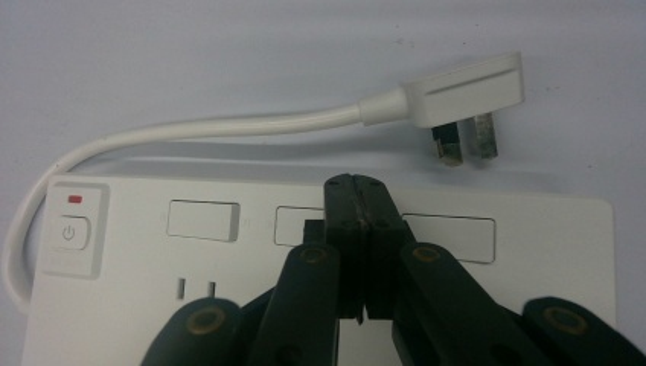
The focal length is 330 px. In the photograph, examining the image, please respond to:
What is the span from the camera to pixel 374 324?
0.106m

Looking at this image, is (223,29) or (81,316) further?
(223,29)

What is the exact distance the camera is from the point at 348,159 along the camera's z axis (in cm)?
14.1

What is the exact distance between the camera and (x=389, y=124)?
138 mm

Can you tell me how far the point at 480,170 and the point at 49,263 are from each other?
0.179 meters

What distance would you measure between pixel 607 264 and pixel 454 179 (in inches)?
2.09

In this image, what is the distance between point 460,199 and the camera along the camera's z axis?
0.352 feet

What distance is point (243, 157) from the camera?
15.1 centimetres

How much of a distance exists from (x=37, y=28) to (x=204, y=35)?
0.105m

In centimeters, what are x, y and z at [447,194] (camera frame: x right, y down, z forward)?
(4.1, 0.4, 10.8)

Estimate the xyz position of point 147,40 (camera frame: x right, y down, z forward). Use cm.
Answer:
(-8.9, -7.2, 16.8)

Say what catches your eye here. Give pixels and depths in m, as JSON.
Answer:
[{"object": "power button", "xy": [70, 231], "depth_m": 0.134}, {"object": "three-pin plug", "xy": [465, 95], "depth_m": 0.101}]

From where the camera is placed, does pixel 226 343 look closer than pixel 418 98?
Yes

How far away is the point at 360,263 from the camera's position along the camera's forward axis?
76 mm

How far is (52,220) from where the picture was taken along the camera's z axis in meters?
0.138

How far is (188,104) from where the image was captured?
0.522 ft

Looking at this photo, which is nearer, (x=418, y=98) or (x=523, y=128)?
(x=418, y=98)

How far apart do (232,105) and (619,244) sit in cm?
16.3
